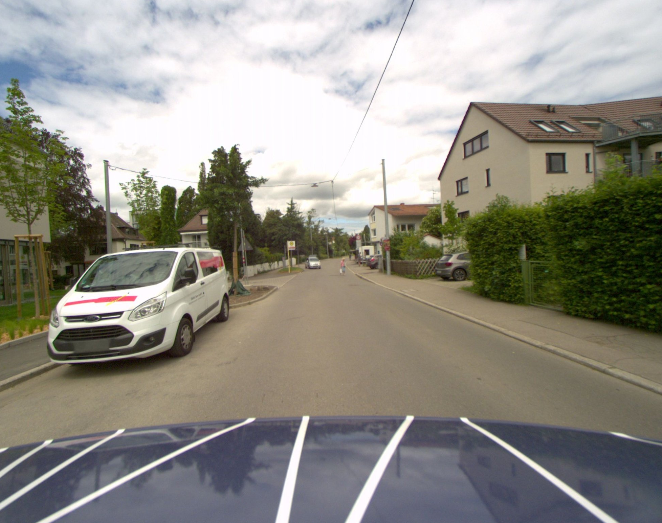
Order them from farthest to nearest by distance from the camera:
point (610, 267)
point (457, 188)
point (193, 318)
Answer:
point (457, 188), point (610, 267), point (193, 318)

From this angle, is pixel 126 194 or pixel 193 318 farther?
pixel 126 194

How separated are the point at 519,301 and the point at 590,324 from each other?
200 centimetres

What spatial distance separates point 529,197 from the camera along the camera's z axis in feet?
68.7

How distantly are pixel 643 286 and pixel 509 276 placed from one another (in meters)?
3.43

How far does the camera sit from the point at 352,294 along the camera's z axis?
1394cm

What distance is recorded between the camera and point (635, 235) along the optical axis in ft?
18.1

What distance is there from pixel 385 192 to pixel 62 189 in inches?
753

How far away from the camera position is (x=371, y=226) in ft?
194

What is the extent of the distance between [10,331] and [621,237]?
12.5m

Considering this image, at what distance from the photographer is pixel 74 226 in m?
35.9

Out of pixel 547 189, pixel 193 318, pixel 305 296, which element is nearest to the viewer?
pixel 193 318

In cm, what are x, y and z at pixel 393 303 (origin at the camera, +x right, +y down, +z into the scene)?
(218, 154, 1144)

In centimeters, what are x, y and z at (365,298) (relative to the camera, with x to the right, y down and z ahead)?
(132, 152, 1266)

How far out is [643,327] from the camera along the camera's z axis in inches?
219

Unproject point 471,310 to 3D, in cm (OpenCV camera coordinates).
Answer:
(394, 140, 914)

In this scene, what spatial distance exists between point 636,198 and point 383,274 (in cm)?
1956

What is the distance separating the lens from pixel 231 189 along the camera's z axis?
12.6 m

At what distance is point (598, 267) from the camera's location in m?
6.26

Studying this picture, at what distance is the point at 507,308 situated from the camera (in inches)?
358

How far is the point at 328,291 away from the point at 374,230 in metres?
44.6

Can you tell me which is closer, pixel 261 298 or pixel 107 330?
pixel 107 330

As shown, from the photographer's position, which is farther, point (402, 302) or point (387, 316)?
point (402, 302)
